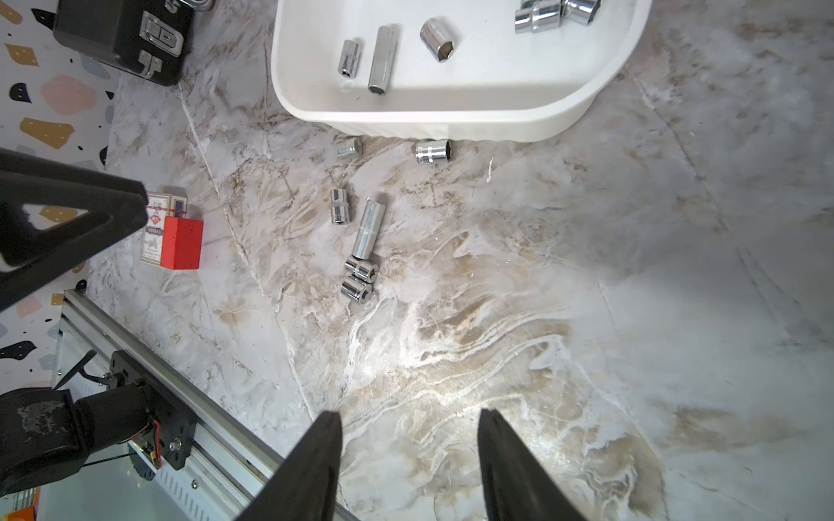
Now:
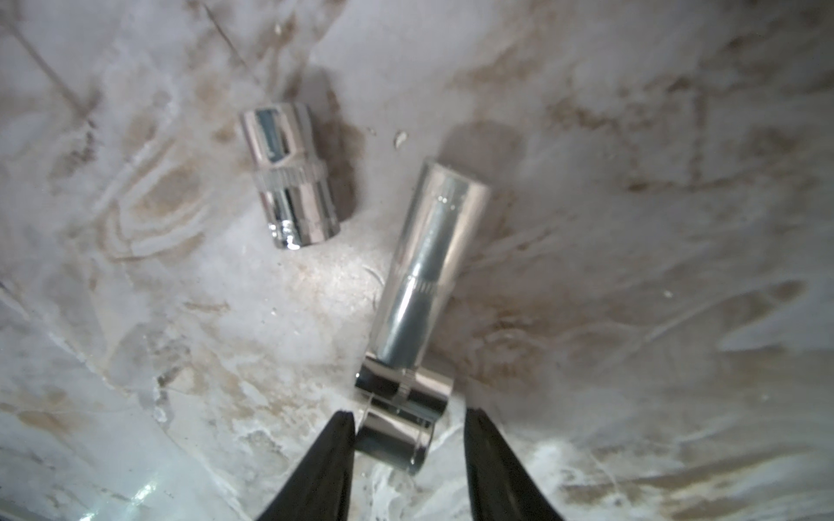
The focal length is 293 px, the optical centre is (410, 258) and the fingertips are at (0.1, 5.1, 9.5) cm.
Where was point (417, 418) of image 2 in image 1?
[362, 278]
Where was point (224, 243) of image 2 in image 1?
[318, 231]
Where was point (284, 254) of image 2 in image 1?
[334, 232]
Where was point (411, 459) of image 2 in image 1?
[358, 295]
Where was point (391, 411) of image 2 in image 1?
[351, 273]
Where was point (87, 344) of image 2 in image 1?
[262, 275]
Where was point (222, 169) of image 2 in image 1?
[323, 208]
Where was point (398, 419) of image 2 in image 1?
[353, 279]
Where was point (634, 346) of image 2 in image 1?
[431, 258]
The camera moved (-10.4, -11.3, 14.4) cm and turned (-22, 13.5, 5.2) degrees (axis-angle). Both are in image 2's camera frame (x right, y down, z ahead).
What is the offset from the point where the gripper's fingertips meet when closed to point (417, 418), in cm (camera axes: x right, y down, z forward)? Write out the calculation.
In image 1: (362, 278)
Lens distortion: small
Without the rotation = (362, 278) rotated by (22, -13.5, -5.2) degrees = (278, 168)
Disparity in y = 168 − 418 = -250 px
Pixels from centre = 168 − 258 = -90 px
Depth = (focal length × move down − pixels from centre × move ahead) / disparity = (293 × (-11.3) − (-90) × 14.4) / (-250) = (-3310.9 − (-1296)) / (-250) = -2014.9 / (-250) = 8.1 cm
Right of the camera ≈ 0.2 cm
Down from the camera ≈ 4.1 cm
From the fingertips = (right, down, depth) − fingertips = (0.2, 4.1, 8.1) − (0.1, 5.1, 9.5) = (0.1, -1.0, -1.4) cm
Would the fingertips close on that exact spot? maybe
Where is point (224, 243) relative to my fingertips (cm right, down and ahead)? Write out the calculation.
In image 1: (318, 231)
Lens distortion: small
Without the rotation = (318, 231) rotated by (22, -13.5, -5.2) degrees = (207, 110)
Disparity in y = 110 − 243 = -133 px
Pixels from centre = 110 − 258 = -148 px
Depth = (focal length × move down − pixels from centre × move ahead) / disparity = (293 × (-11.3) − (-148) × 14.4) / (-133) = (-3310.9 − (-2131.2)) / (-133) = -1179.7 / (-133) = 8.9 cm
Right of the camera = (x − centre x) × depth / focal length = (224 − 410) × 8.9 / 293 = -5.6 cm
Down from the camera = (y − centre y) × depth / focal length = (243 − 258) × 8.9 / 293 = -0.5 cm
From the fingertips = (right, down, depth) − fingertips = (-5.6, -0.5, 8.9) − (0.1, 5.1, 9.5) = (-5.7, -5.6, -0.6) cm
Would the fingertips close on that exact spot? no
